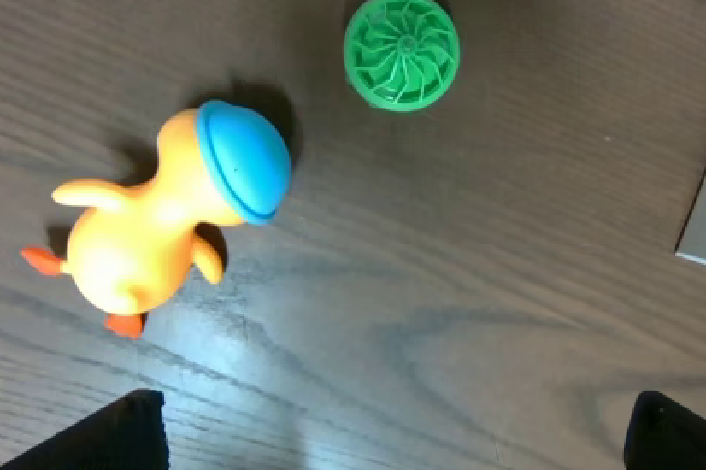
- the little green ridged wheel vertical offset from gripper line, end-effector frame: 37 millimetres up
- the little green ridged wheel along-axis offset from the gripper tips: 178 millimetres
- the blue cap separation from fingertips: 146 millimetres
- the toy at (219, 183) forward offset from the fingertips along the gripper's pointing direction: 127 millimetres
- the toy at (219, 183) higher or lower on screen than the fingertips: higher
